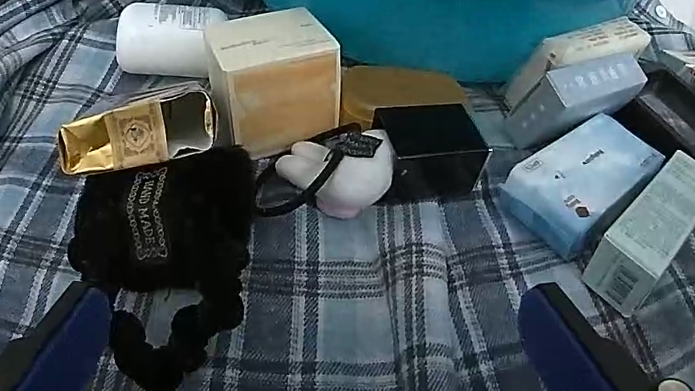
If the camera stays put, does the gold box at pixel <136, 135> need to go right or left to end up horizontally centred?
Right.
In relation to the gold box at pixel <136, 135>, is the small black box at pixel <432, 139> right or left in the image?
Right.
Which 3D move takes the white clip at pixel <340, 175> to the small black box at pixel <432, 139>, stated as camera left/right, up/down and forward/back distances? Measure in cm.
3.6 centimetres to the right, 1.3 centimetres up, 1.2 centimetres forward.
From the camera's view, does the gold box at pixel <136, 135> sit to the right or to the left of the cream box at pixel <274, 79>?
Left.
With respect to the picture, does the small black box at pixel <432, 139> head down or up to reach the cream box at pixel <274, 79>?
Up.
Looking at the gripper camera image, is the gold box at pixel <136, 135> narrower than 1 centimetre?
No.
